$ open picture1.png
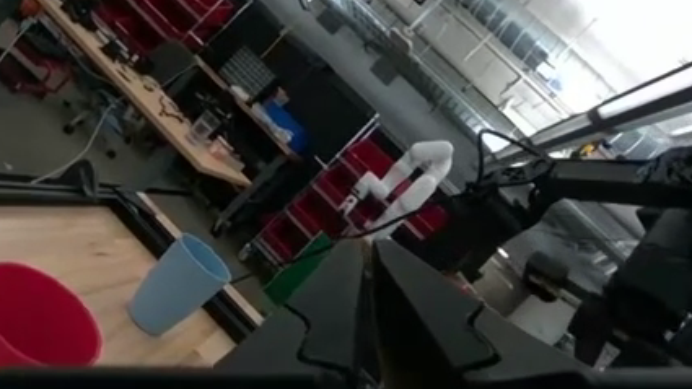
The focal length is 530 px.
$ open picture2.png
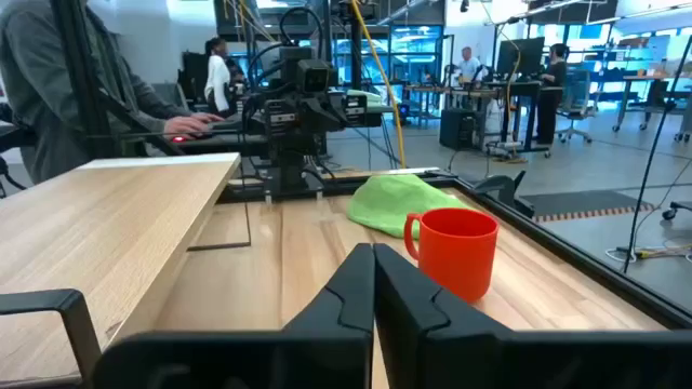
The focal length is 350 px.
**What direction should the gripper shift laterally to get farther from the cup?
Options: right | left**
left

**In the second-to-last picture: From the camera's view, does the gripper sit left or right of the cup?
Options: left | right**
right

